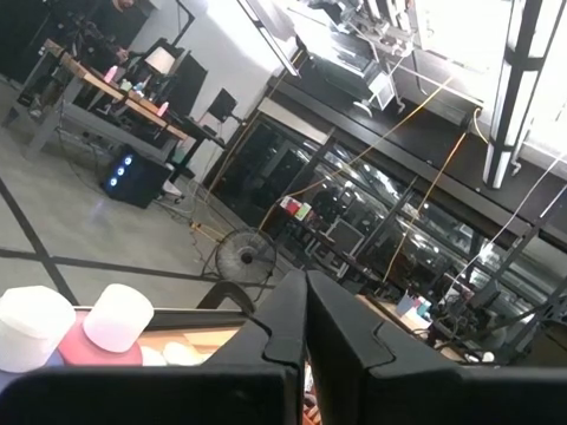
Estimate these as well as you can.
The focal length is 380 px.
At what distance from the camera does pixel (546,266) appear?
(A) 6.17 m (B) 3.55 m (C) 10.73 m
(B)
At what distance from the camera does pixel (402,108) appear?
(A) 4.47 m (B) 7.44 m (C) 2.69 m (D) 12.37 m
(A)
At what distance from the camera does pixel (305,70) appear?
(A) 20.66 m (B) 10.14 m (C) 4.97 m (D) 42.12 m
(C)
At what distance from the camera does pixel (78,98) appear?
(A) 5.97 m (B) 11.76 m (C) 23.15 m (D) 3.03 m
(D)
